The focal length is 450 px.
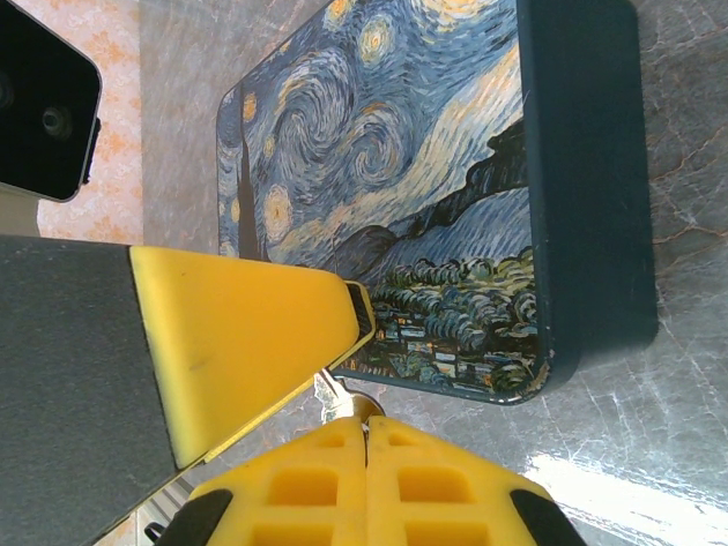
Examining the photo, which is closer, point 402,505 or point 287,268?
point 402,505

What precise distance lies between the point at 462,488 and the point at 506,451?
0.133 metres

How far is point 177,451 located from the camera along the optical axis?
0.068 m

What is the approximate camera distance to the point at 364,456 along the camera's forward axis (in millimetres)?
73

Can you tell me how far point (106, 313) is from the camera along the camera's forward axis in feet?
0.230

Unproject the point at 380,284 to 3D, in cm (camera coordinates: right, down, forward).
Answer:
(0.5, 0.3, 13.5)

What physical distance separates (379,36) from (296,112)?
0.048 metres

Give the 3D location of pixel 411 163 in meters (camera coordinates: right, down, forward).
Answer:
(0.013, -0.030, 0.124)

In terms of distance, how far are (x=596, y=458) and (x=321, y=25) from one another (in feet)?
0.595

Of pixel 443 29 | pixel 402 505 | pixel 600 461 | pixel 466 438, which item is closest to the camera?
pixel 402 505

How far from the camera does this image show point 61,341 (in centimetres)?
6.9

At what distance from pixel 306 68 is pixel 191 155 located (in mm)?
359

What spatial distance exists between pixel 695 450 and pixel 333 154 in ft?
0.484

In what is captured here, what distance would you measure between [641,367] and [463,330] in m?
0.078

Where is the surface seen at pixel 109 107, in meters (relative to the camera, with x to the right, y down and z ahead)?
(-0.386, -0.250, 0.681)

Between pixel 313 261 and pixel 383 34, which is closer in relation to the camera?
pixel 383 34

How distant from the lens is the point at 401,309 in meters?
0.128

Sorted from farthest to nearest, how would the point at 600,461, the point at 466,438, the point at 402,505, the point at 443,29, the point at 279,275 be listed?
1. the point at 466,438
2. the point at 600,461
3. the point at 443,29
4. the point at 279,275
5. the point at 402,505

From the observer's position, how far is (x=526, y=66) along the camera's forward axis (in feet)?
0.322

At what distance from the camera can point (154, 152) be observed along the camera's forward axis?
586 mm

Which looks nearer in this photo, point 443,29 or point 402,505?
point 402,505

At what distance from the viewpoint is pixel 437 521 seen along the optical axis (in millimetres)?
58

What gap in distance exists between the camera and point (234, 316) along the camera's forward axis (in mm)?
75
